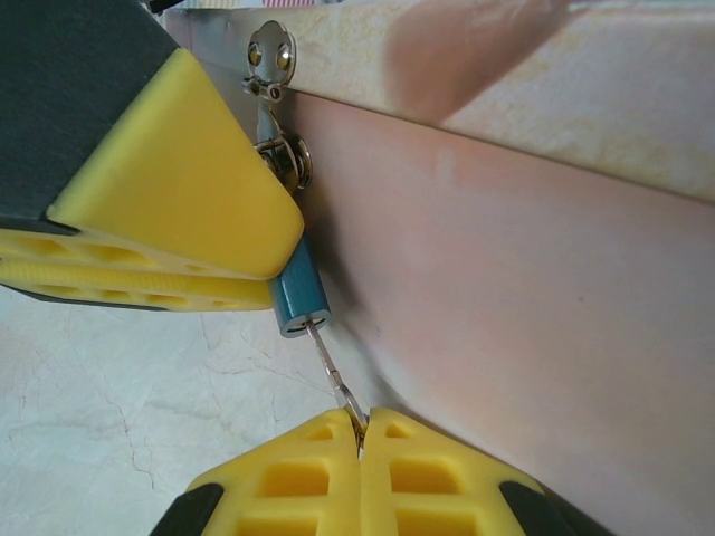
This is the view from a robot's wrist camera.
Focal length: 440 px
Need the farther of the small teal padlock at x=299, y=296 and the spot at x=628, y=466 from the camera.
The small teal padlock at x=299, y=296 is further.
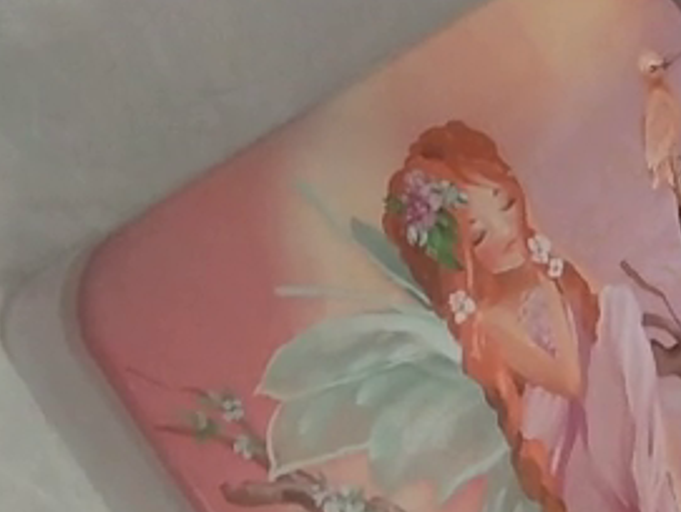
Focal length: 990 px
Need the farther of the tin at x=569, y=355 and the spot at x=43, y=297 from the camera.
The spot at x=43, y=297 is further.
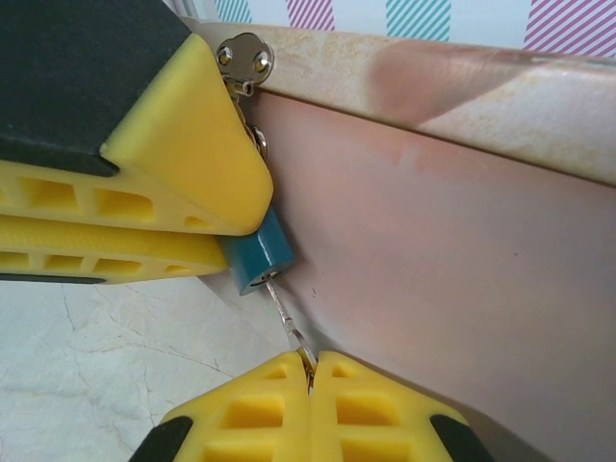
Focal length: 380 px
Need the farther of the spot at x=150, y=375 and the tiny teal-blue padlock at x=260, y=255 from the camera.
The spot at x=150, y=375 is further.
